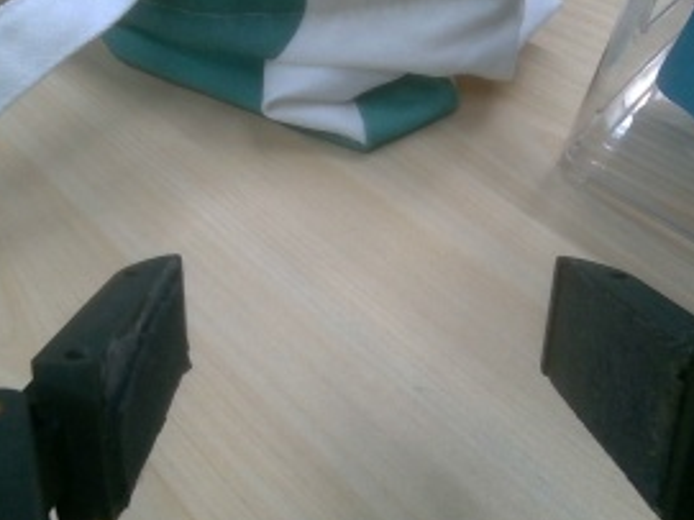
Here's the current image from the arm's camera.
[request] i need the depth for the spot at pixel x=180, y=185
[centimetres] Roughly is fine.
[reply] about 21 centimetres
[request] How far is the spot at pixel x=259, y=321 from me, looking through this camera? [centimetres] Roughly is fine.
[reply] about 18 centimetres
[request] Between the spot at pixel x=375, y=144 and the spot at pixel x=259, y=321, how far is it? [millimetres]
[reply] about 82 millimetres
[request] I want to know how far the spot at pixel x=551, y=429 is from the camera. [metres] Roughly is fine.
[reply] about 0.16 metres
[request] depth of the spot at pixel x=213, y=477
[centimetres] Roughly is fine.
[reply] about 16 centimetres
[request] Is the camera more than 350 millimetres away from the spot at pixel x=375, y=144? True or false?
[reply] false
